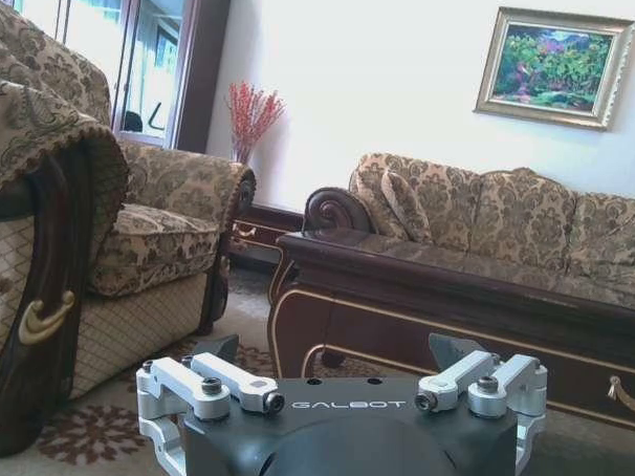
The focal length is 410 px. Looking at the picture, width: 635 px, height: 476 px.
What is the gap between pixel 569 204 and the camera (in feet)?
7.77

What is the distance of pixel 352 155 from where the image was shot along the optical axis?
2.84 m

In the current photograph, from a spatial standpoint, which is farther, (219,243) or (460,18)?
(460,18)

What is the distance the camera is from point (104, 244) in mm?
882

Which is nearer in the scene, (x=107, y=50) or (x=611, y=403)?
(x=611, y=403)

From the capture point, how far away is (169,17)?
2669 mm

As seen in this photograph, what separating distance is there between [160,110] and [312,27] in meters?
1.18

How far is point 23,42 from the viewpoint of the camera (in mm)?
1275

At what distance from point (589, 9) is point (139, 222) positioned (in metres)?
2.93

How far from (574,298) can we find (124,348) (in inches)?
40.24

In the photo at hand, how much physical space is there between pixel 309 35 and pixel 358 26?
0.34 metres

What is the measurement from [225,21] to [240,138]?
89.1cm

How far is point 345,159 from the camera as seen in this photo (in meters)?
2.85

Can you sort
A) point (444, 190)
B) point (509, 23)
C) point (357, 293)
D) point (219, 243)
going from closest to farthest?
point (357, 293) → point (219, 243) → point (444, 190) → point (509, 23)

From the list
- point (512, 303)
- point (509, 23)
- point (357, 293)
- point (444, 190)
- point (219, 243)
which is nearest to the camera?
point (512, 303)

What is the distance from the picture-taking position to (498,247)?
237.1cm

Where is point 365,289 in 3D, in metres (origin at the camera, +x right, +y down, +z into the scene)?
(0.089, 0.097, 0.772)

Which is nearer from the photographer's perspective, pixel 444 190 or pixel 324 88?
pixel 444 190

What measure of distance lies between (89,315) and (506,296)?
0.85 metres

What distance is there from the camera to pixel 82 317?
879mm

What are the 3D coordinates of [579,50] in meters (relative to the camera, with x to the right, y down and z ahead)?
(1.610, -1.148, 2.552)

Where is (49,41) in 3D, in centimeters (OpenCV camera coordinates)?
(-89.0, -65.3, 136.6)

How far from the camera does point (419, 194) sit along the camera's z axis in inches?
95.42
